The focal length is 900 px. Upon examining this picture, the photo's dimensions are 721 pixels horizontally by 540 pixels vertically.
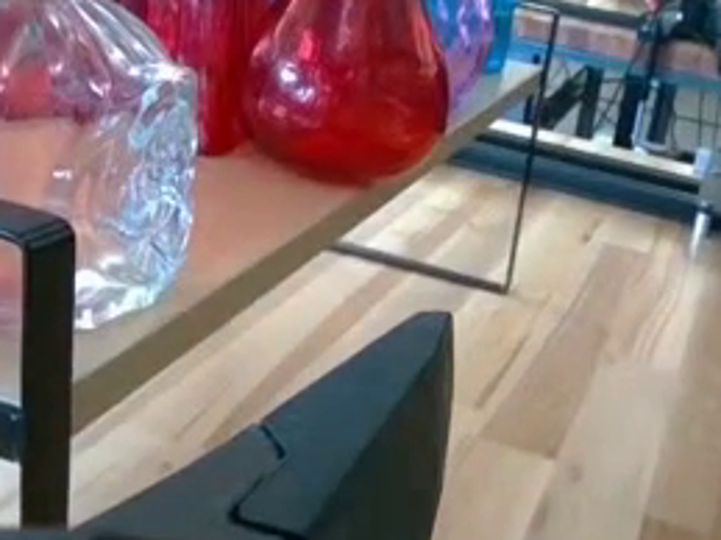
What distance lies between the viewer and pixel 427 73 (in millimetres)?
288

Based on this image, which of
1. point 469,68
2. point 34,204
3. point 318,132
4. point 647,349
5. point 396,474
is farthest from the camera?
point 647,349

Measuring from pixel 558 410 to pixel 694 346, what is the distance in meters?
0.12

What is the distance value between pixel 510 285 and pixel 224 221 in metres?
0.35

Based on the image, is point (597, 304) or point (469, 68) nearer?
point (469, 68)

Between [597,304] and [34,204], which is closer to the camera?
[34,204]

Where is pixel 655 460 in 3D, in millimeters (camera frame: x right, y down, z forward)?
(139, 91, 416)

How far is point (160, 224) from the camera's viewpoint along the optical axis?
7.92 inches

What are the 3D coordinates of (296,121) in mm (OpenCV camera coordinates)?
(-19, -46, 285)

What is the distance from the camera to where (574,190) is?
760 mm

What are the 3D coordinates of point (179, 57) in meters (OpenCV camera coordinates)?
(-0.055, -0.067, 0.297)

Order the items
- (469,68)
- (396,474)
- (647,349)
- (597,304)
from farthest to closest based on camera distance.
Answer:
(597,304) > (647,349) > (469,68) > (396,474)

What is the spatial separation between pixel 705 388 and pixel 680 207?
28.4 centimetres

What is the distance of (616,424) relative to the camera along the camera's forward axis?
1.445ft

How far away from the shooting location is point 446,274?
23.11 inches

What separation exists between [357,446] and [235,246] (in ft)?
0.57

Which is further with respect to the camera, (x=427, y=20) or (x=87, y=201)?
(x=427, y=20)

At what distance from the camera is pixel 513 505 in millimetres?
382

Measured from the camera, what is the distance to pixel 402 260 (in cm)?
59.8

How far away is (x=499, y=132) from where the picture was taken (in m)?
0.85

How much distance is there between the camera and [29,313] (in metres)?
0.16

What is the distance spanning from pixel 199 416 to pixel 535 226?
0.34 metres

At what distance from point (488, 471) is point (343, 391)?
0.33 m
